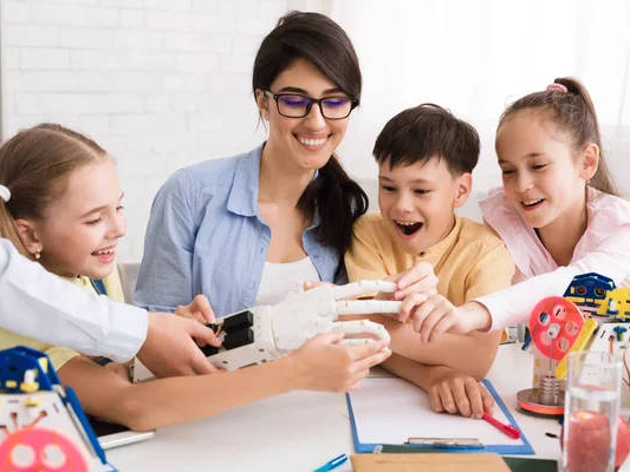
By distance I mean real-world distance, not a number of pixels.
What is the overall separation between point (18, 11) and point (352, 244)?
2.04 meters

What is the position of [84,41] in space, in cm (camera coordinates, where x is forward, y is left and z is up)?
(339, 93, 79)

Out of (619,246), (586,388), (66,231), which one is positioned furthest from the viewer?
(619,246)

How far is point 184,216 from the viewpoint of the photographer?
71.3 inches

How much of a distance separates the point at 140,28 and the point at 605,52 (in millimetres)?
1871

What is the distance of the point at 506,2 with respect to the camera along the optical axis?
3.20 metres

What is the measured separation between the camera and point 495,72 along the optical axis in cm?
330

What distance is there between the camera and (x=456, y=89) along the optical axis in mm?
3473

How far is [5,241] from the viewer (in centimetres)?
109

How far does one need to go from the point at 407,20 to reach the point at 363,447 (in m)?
2.69

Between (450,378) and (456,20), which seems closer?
(450,378)

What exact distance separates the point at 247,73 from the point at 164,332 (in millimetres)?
2762

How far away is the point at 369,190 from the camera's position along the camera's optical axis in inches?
149

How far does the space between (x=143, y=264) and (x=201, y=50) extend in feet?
6.79

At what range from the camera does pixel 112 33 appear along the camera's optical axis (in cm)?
346

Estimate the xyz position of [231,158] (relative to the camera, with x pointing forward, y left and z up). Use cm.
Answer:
(192, 19, 18)

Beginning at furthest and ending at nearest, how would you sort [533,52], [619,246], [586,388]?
[533,52] → [619,246] → [586,388]

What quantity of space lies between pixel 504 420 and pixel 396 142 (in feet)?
2.09

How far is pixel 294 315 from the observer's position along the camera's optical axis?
1.28 m

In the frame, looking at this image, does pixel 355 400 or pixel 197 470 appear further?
pixel 355 400

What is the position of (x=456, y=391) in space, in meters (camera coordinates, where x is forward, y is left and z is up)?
(1.38, -0.23, -0.26)

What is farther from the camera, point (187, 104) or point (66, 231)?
point (187, 104)

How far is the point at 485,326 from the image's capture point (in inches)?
58.5
